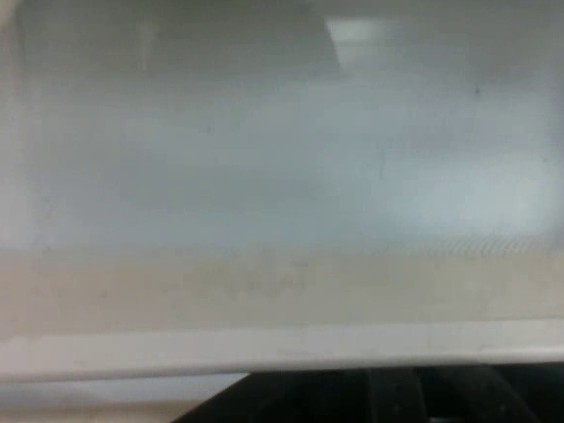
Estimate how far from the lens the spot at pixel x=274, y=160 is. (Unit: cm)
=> 32.4
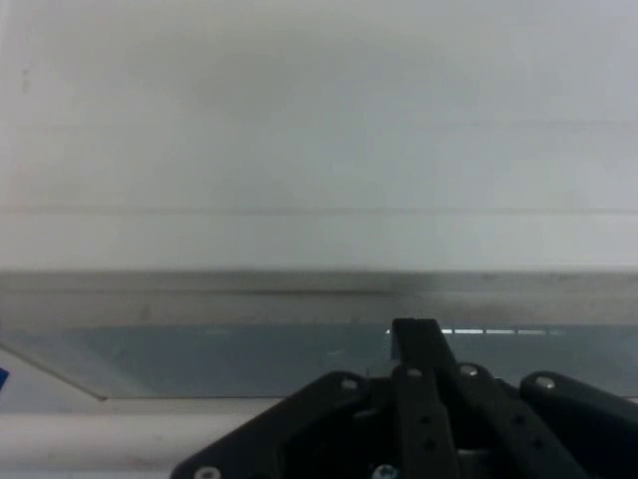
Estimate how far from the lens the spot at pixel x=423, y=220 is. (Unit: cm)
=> 20.8
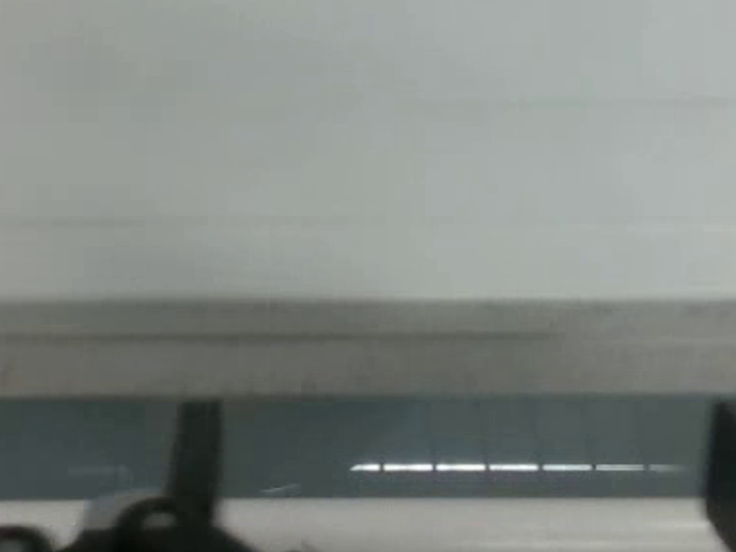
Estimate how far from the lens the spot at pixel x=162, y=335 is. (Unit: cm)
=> 28.0
